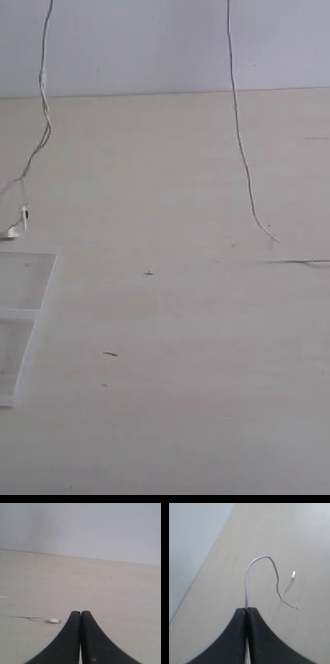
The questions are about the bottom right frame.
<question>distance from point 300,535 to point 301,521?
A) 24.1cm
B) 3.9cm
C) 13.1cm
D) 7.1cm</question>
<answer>D)</answer>
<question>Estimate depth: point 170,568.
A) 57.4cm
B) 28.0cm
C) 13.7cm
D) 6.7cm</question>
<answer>A)</answer>
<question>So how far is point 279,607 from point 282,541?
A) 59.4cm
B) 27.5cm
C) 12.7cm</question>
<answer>B)</answer>
